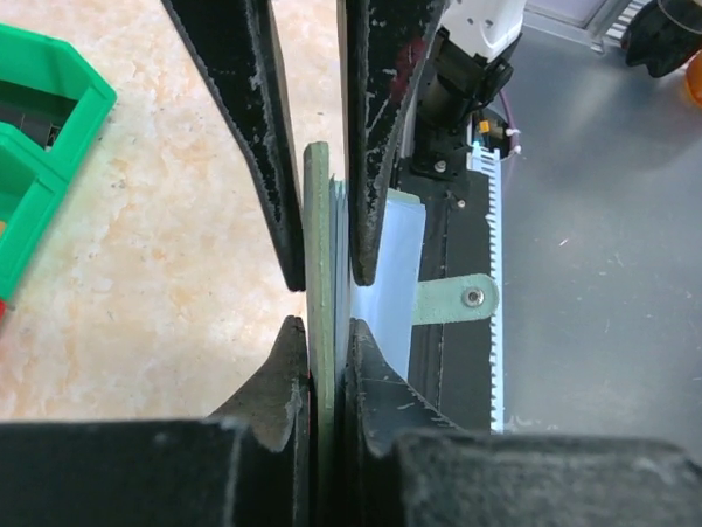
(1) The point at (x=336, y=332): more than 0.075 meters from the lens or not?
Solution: yes
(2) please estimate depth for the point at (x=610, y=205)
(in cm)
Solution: Roughly 65.7 centimeters.
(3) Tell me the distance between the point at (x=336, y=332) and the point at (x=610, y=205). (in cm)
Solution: Roughly 65.1 centimeters.
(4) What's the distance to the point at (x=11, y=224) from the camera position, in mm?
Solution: Roughly 404 millimeters from the viewpoint.
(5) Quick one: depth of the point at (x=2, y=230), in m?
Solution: 0.430 meters or so.
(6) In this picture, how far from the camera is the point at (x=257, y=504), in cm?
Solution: Maybe 3.7 centimeters.
